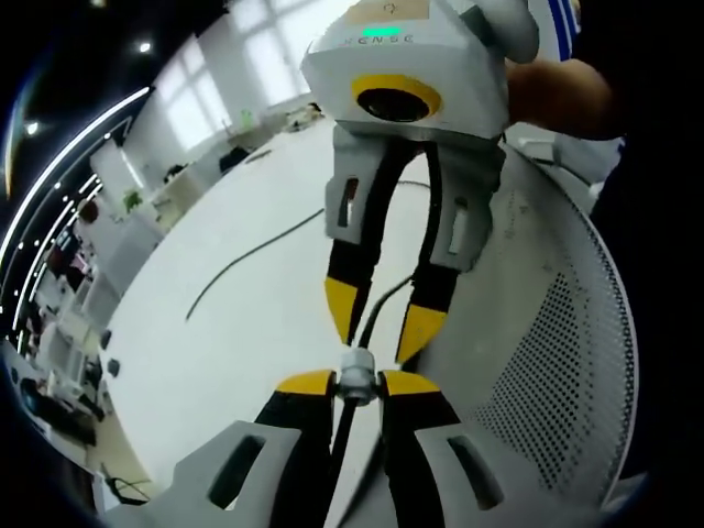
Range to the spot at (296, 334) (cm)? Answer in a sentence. The spot at (296, 334) sits about 34.7 cm away.
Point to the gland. (354, 377)
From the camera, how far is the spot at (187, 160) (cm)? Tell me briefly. About 291.5 cm from the camera.
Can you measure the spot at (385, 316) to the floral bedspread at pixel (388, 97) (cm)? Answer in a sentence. No floral bedspread in view, so I can't say.
